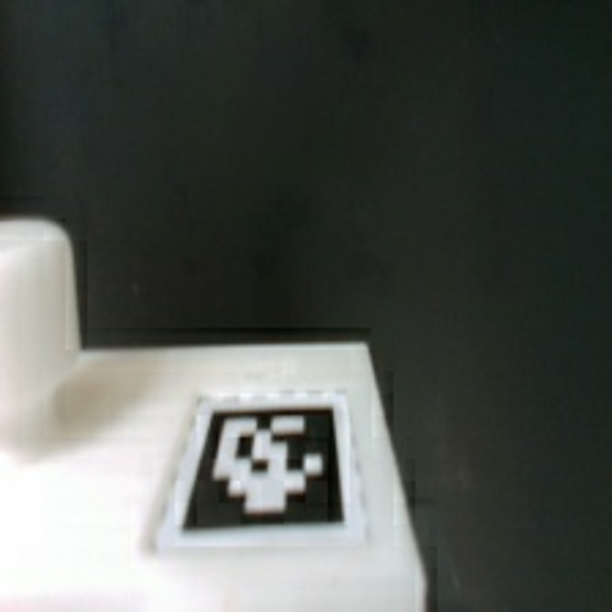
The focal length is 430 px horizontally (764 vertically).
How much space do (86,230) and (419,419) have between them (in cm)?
10.9

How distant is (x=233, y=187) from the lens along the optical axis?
0.128 m

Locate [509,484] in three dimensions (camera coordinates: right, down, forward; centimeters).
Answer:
(6.6, 3.4, 14.4)

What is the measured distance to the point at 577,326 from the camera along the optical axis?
133 mm

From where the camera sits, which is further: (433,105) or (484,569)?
(484,569)

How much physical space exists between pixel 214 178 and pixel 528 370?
103mm

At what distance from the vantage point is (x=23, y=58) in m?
0.123

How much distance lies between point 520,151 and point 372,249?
45 millimetres

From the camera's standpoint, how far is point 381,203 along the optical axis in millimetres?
128

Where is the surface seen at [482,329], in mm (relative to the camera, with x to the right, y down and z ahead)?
(53, 5, 134)

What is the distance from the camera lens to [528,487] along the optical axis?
0.143m

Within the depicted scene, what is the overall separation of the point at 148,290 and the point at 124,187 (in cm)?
1.9

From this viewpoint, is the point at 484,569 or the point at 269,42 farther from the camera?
the point at 484,569

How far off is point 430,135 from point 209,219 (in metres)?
0.067

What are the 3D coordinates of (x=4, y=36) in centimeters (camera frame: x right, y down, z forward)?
(-8.7, -4.2, 12.2)

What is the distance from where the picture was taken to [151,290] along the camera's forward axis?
13.4cm

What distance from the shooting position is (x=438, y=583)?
15.0cm

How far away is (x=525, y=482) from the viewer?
0.143 metres

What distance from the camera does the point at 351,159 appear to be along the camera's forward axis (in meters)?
0.126

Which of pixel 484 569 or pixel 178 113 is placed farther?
pixel 484 569
